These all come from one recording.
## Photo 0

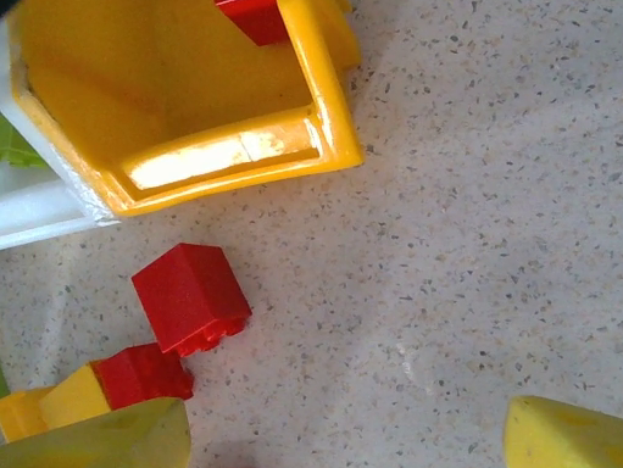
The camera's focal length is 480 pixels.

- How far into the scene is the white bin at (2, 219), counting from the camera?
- 24.6 cm
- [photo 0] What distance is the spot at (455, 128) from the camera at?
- 20.1 cm
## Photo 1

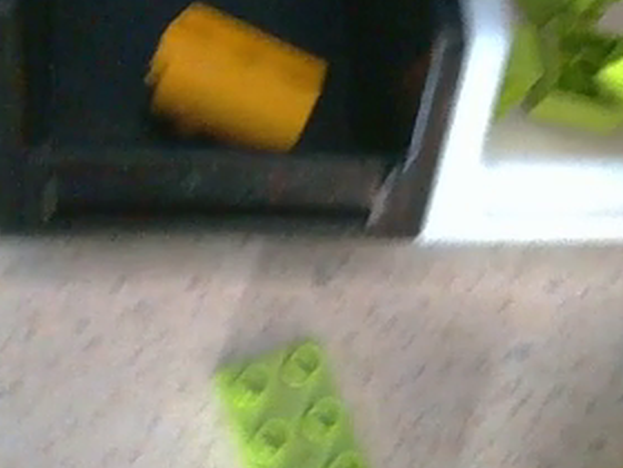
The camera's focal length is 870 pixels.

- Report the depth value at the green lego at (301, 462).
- 25.1 cm
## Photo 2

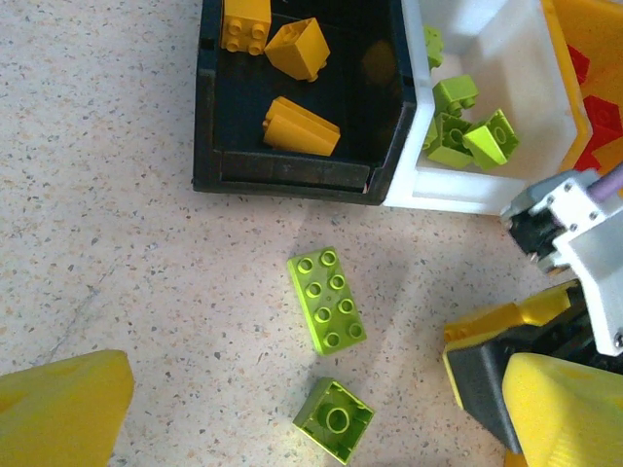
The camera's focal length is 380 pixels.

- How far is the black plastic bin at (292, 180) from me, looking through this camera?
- 22.8 cm
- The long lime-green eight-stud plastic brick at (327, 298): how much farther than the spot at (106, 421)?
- 15.2 cm
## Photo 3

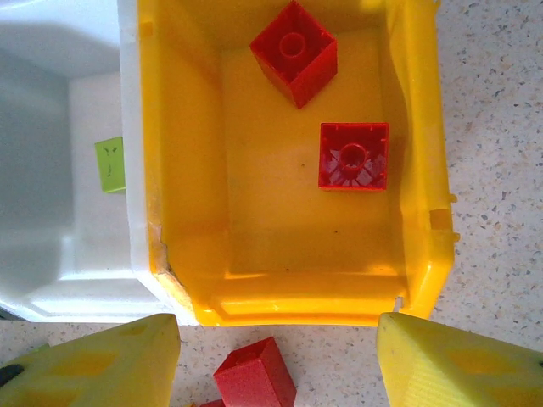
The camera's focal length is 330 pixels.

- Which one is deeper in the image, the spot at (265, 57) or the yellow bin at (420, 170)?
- the spot at (265, 57)
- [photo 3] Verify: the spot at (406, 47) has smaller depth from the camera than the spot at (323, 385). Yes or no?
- yes
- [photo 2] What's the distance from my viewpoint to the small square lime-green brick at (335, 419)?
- 21.0 cm
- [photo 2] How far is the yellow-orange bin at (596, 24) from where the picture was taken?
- 32.4 cm
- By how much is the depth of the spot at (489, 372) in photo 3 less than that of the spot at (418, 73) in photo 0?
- 14.7 cm
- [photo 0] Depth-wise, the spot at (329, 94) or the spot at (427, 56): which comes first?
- the spot at (329, 94)
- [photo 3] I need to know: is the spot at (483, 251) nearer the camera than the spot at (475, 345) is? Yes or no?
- no
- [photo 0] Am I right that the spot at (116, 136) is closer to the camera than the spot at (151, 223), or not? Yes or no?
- yes
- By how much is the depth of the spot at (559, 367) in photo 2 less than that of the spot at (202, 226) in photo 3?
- 9.4 cm
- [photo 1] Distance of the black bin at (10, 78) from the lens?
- 20.7 cm
